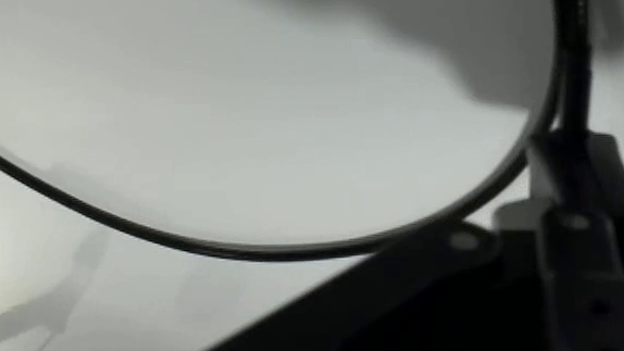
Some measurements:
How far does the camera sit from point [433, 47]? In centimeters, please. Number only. 18.3
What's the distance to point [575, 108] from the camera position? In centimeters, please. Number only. 16.2
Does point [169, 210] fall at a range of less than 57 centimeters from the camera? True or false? true
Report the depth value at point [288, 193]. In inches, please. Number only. 10.1
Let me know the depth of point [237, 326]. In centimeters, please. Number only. 35.6
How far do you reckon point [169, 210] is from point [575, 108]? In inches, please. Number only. 6.5
